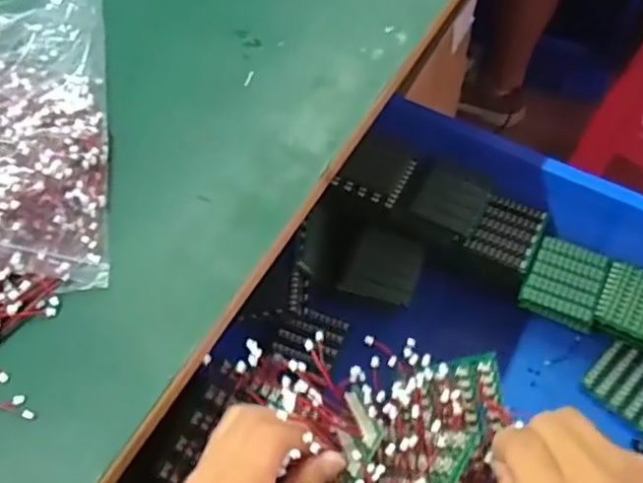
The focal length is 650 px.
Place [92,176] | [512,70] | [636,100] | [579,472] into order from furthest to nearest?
[512,70] > [636,100] > [92,176] > [579,472]

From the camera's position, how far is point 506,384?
2.425ft

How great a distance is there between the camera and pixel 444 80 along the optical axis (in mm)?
1095

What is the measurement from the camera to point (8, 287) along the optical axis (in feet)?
1.261

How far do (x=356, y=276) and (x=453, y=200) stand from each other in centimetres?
14.4

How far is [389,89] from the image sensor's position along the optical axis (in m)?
0.473

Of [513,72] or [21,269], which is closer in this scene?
[21,269]

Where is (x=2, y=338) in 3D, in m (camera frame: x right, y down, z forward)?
(-0.180, 0.055, 0.374)

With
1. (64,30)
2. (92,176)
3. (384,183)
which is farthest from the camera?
(384,183)

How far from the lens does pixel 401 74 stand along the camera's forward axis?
48.1cm

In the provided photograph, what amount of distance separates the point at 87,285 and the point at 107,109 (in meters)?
0.133

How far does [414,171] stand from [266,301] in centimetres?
23.3

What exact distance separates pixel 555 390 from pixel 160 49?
55.1 centimetres

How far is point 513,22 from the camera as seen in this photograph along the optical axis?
114.4 cm

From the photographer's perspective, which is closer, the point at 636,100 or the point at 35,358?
the point at 35,358

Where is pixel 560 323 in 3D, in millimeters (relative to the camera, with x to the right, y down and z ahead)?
(277, 95, 737)

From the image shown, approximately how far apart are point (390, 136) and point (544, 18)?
590 millimetres

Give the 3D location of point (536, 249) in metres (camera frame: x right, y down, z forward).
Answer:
(0.248, 0.010, 0.736)

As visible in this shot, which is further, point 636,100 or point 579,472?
point 636,100

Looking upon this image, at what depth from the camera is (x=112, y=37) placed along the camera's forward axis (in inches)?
19.20

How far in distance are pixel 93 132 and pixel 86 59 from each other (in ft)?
0.210

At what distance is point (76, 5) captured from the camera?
19.68 inches

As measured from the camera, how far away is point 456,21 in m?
1.019
